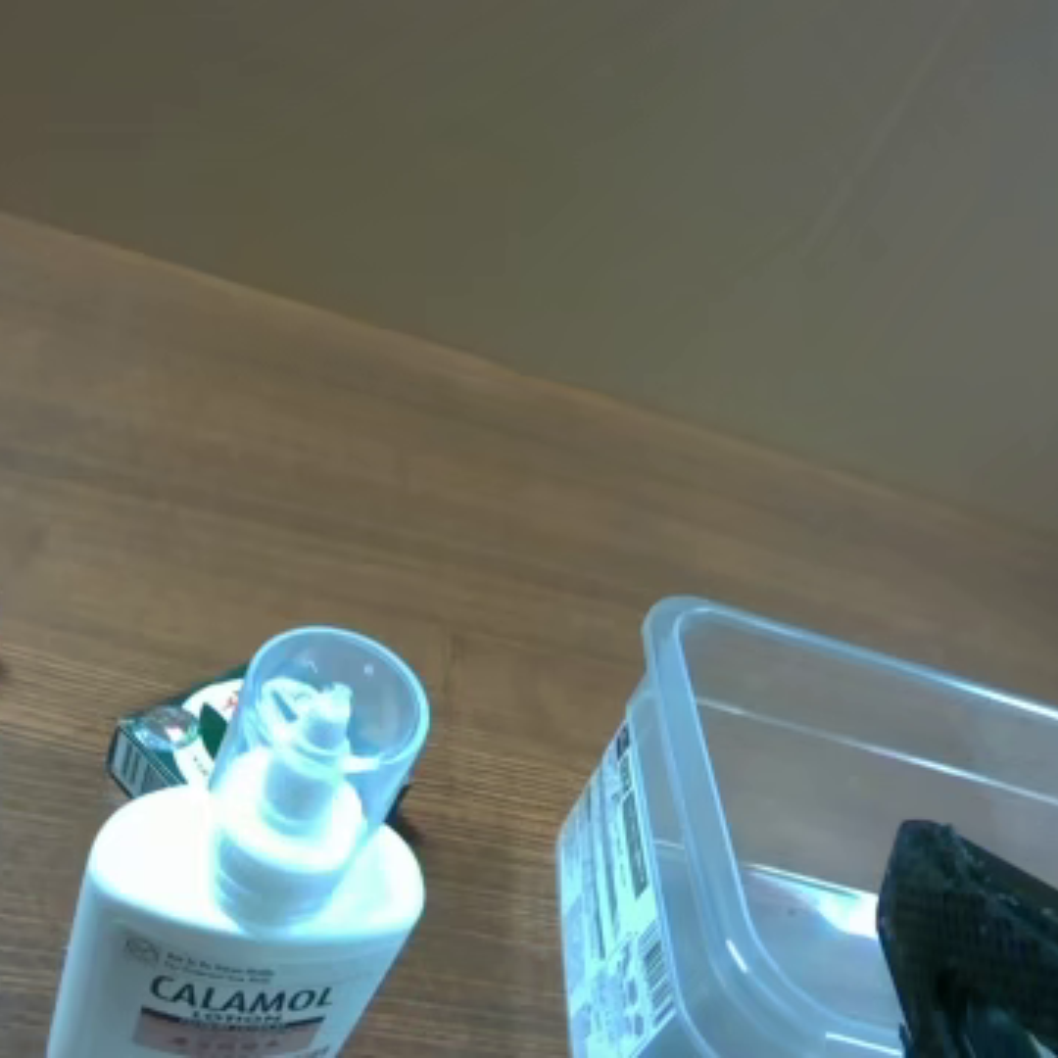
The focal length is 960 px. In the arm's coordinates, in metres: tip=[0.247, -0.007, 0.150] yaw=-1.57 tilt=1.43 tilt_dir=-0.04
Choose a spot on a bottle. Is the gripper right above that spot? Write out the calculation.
Bottle: pixel (254, 891)
Going straight down, the gripper lands: below the picture
Gap right in the picture ≈ -0.009 m
Gap up in the picture ≈ 0.033 m
Picture right, in the arm's axes = (cos(yaw), sin(yaw)) = (cos(-1.57), sin(-1.57)) = (0.001, -1.000)
Picture up, in the arm's axes = (-sin(yaw), cos(yaw)) = (1.000, 0.001)
Move = gap right × picture right + gap up × picture up = -0.009 × (0.001, -1.000) + 0.033 × (1.000, 0.001) = (0.033, 0.009) m
Goal = tip + move = (0.247, -0.007) + (0.033, 0.009) = (0.280, 0.002) m
Length of the move = √(0.033² + 0.009²) = 0.034 m
Lined up (within 0.02 m)? 0.034 ≥ 0.02, so no
